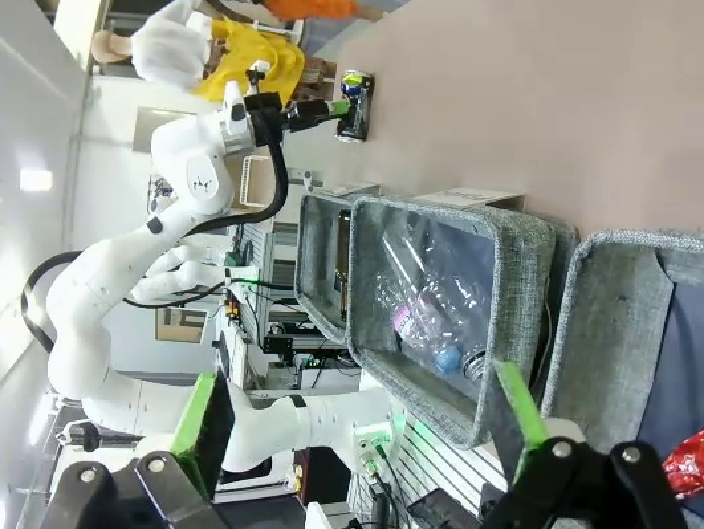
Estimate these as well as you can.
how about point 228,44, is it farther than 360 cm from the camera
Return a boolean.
False
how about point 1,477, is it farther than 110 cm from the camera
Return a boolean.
True
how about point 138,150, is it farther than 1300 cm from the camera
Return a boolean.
False
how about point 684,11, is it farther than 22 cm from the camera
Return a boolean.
True
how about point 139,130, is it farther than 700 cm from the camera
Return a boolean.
False
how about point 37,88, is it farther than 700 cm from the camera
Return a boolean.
False
